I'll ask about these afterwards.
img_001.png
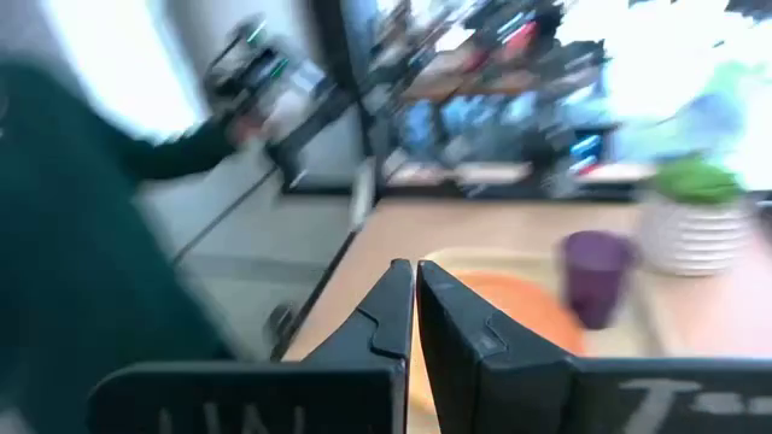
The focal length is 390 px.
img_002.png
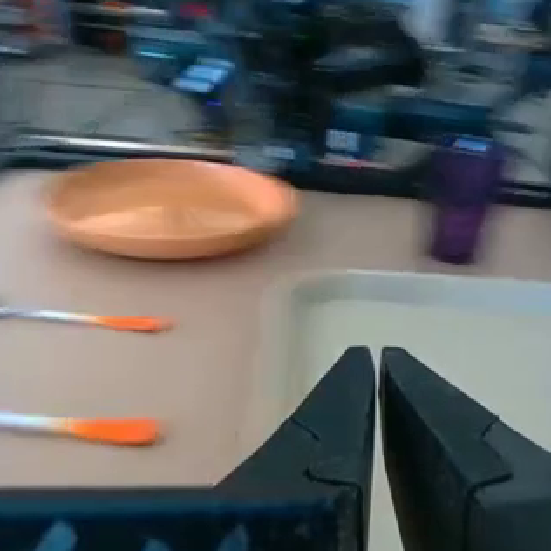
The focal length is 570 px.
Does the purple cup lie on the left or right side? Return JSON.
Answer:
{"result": "right"}
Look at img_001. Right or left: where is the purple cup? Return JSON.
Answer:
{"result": "right"}
